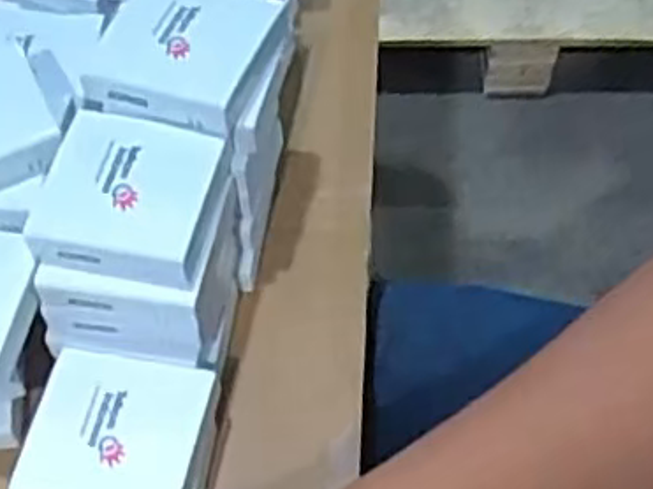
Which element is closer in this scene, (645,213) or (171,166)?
(171,166)

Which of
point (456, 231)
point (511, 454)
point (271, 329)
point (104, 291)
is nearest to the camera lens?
point (511, 454)

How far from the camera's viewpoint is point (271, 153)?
608mm

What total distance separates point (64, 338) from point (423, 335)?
21.2 centimetres

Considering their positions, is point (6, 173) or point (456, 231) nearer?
point (6, 173)

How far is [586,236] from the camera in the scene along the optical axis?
155.2 centimetres

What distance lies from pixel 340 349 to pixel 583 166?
3.509ft

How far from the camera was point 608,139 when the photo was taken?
5.216ft

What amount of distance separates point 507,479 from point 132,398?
21.6 centimetres

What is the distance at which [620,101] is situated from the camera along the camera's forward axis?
63.26 inches

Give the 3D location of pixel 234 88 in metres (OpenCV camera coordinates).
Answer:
(-0.046, -0.079, 0.523)

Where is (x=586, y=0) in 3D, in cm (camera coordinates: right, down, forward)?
(40.6, -38.1, 164.4)

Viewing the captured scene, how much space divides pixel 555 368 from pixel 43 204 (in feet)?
0.850

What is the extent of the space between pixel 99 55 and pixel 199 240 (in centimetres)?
11.4

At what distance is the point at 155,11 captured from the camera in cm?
55.3

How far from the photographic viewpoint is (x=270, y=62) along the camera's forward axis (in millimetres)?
544

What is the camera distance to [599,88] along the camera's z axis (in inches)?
63.49

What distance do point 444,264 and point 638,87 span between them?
422mm

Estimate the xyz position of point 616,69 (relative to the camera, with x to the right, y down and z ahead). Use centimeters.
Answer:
(44.0, -26.6, 159.9)

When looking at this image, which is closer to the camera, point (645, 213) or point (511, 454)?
point (511, 454)

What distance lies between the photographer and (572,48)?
1.602 m

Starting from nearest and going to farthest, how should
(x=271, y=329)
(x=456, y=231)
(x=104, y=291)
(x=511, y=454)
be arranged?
(x=511, y=454) → (x=104, y=291) → (x=271, y=329) → (x=456, y=231)

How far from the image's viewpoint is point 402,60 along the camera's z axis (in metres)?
1.544
